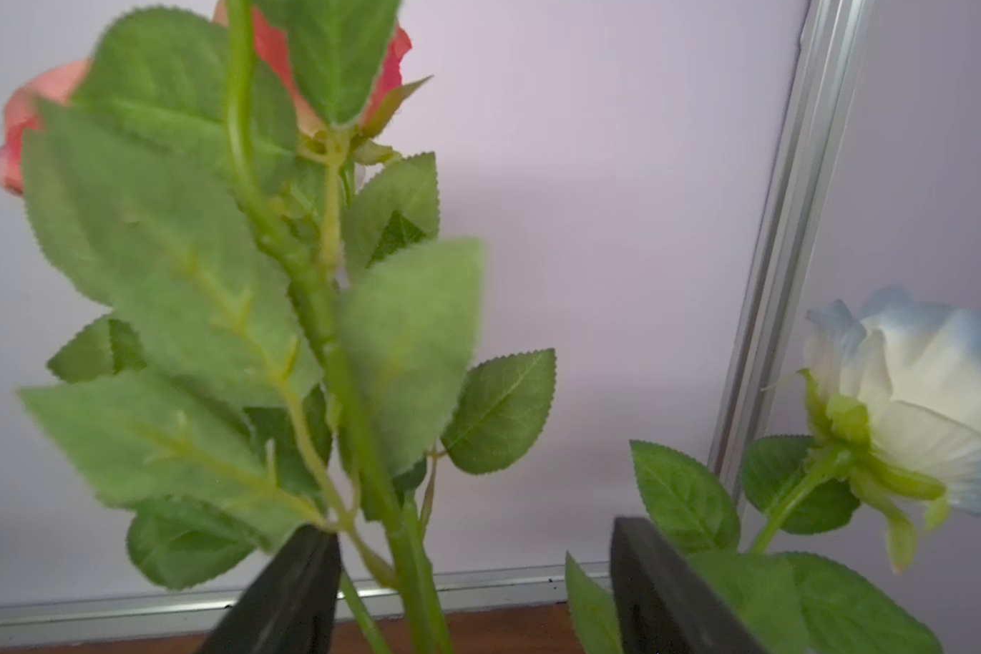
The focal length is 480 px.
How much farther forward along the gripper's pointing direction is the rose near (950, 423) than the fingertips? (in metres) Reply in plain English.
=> Moving straight along its axis, the tool tip reaches the level of the rose near (950, 423) after 0.060 metres.
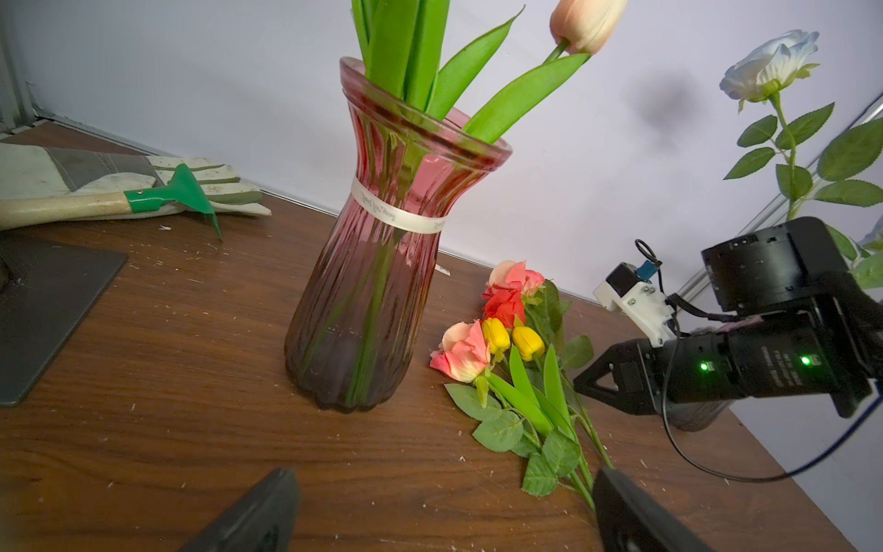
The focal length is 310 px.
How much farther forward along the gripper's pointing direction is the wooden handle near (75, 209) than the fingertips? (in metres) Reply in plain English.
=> Moving straight along its axis, the tool tip reaches the level of the wooden handle near (75, 209) after 0.208 metres.
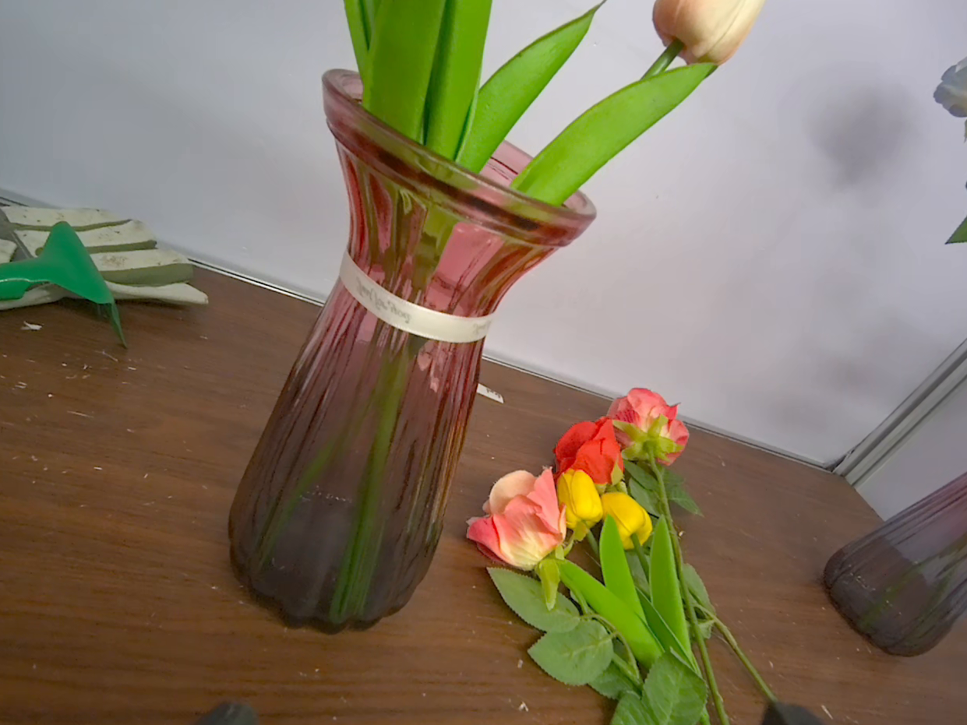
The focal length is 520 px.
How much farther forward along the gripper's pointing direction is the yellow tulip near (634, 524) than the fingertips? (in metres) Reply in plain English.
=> Moving straight along its axis, the tool tip reaches the level of the yellow tulip near (634, 524) after 0.232 metres.
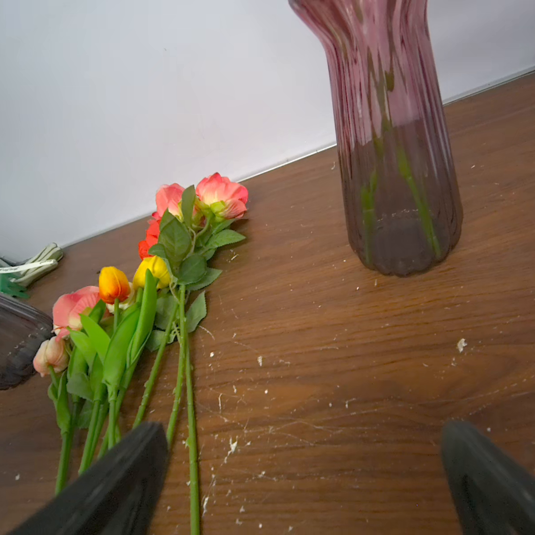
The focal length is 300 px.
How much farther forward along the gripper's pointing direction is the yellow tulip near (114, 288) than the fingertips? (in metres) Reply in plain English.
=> Moving straight along its axis, the tool tip reaches the level of the yellow tulip near (114, 288) after 0.255 metres.
